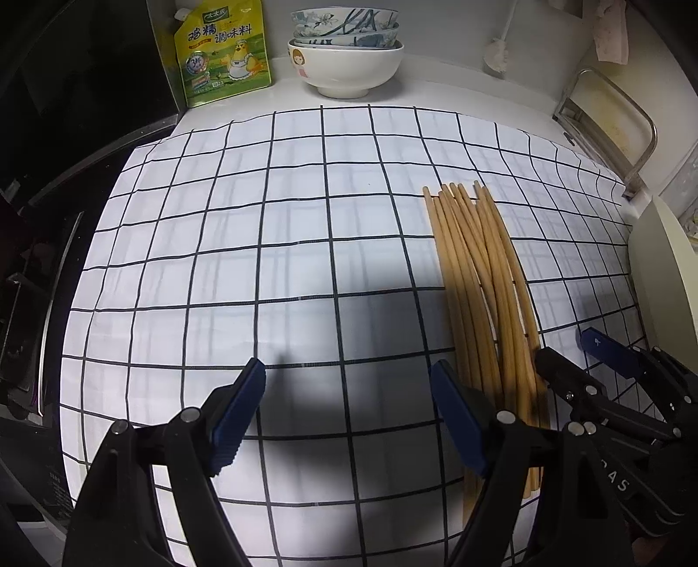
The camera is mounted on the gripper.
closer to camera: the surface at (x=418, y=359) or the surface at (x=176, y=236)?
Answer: The surface at (x=418, y=359).
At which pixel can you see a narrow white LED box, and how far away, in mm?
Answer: I don't see any narrow white LED box in this image.
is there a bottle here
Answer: Nope.
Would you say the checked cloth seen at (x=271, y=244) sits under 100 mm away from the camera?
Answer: Nope.
